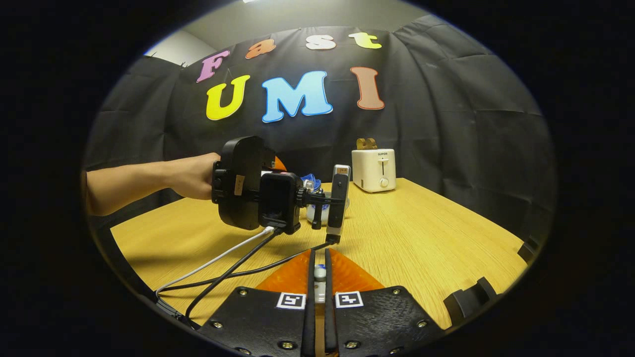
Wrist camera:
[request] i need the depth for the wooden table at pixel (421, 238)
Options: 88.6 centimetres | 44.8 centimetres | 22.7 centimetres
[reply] 22.7 centimetres
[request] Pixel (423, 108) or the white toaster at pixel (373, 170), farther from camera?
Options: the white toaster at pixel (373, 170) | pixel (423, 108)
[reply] pixel (423, 108)
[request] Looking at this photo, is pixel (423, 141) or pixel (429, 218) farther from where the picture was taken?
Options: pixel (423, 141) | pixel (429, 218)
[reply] pixel (423, 141)
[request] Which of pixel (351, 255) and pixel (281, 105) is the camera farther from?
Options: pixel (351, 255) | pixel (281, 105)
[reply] pixel (281, 105)
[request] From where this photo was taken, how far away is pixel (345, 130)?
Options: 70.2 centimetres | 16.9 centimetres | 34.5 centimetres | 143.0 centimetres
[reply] 70.2 centimetres
